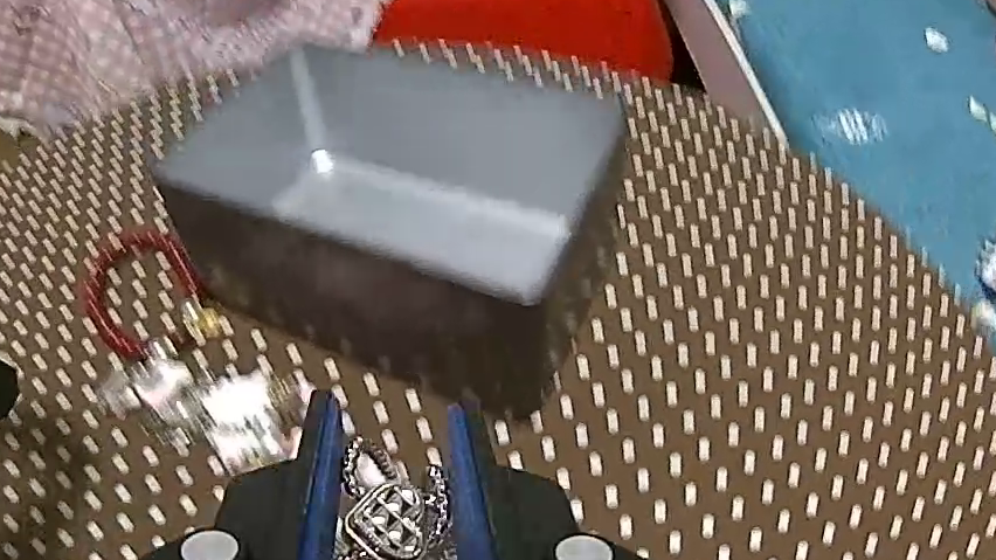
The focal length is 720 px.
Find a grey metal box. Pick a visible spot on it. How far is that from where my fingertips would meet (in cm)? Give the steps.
Where the fingertips would meet: pixel (397, 436), depth ≈ 12.9 cm
Grey metal box: pixel (414, 216), depth ≈ 30.0 cm
Ahead = object depth - fingertip depth = 30.0 - 12.9 = 17.1 cm
Right of the fingertips ≈ 0.9 cm
Down from the fingertips ≈ -4.5 cm
Distance = sqrt(ahead^2 + right^2 + down^2) = sqrt(17.1^2 + 0.9^2 + (-4.5)^2) = 17.7 cm
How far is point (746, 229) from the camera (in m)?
0.275
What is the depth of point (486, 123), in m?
0.271
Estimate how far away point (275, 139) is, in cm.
29.8
